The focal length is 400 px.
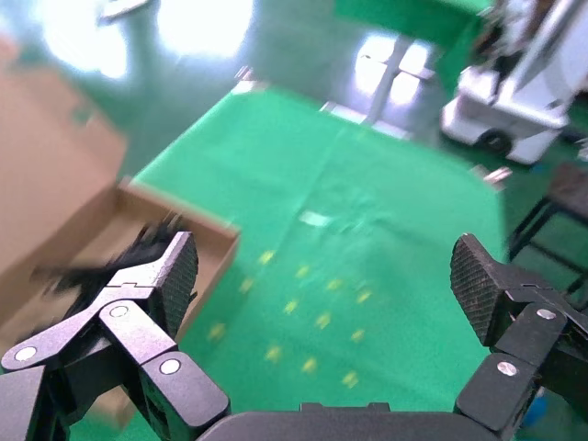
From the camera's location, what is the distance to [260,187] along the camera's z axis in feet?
2.139

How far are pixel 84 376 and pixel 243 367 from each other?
1.166ft

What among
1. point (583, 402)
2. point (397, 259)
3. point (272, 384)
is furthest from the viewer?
point (397, 259)

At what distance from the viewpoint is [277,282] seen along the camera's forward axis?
524mm

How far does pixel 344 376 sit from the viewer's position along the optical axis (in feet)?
1.463

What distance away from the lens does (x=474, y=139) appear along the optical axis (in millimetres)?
2321

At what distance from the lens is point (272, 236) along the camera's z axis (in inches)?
22.94

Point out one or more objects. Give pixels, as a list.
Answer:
- box [217, 242]

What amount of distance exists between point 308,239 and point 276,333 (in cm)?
16.6

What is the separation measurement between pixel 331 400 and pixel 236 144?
466 mm

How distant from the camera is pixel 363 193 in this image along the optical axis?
2.266ft

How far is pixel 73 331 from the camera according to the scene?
9.8 cm

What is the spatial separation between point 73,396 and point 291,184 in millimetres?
589

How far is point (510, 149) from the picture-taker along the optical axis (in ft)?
7.445

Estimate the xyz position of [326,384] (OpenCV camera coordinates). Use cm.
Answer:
(3.6, 18.0, 43.4)

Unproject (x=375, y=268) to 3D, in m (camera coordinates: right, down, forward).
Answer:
(0.117, 0.070, 0.575)

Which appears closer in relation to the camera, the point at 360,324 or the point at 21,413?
the point at 21,413

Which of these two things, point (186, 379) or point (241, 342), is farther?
point (241, 342)
